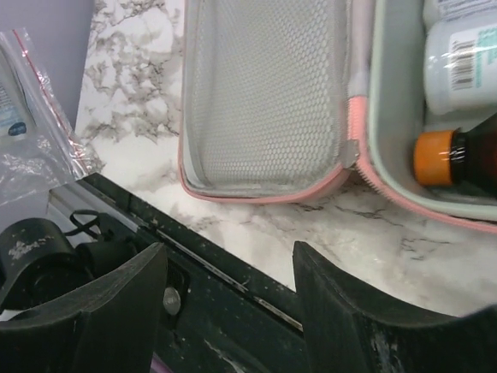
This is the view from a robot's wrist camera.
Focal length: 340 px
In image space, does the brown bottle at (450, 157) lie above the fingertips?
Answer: Yes.
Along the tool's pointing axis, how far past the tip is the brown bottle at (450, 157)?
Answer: 4.2 centimeters.
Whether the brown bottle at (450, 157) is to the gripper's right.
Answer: Yes.
